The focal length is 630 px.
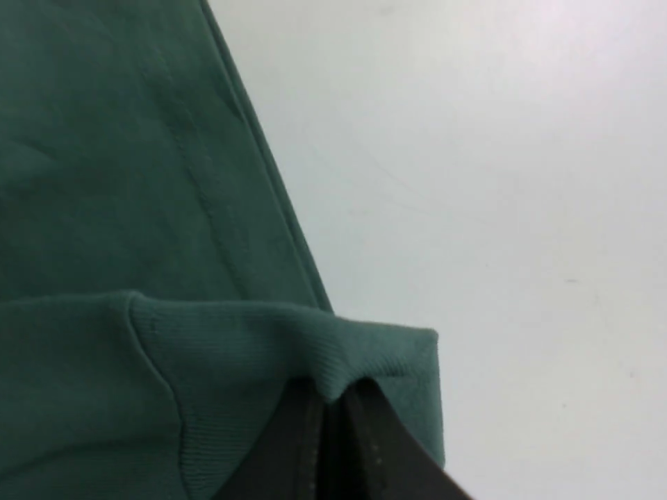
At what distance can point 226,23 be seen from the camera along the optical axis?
0.180 m

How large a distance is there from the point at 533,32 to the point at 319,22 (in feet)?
0.216

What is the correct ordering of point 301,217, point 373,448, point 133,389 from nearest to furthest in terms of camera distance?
1. point 373,448
2. point 133,389
3. point 301,217

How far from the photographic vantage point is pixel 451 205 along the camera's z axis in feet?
0.663

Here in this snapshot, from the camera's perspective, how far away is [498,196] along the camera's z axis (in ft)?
0.669

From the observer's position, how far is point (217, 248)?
0.598 feet

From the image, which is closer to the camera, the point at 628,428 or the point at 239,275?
the point at 239,275

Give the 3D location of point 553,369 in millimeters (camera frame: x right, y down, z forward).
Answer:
(75, 41, 218)

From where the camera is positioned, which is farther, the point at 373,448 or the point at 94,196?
the point at 94,196

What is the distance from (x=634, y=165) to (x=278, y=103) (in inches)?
4.61

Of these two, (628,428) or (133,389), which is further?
(628,428)

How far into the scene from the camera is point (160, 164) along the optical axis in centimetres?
17.9

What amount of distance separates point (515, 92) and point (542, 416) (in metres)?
0.110

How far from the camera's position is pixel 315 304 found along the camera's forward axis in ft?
0.637

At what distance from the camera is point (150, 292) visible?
180 mm

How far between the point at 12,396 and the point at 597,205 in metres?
0.185

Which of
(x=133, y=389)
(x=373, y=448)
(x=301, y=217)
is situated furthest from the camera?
(x=301, y=217)

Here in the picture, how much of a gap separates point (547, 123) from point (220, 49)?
0.103 metres

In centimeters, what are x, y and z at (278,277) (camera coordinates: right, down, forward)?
(-1.6, 0.8, 18.7)

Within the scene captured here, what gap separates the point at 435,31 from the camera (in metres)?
0.190

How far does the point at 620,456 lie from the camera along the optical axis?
0.228m

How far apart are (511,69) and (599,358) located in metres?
0.102

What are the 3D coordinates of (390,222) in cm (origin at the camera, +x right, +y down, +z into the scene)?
(1.8, -0.9, 20.0)
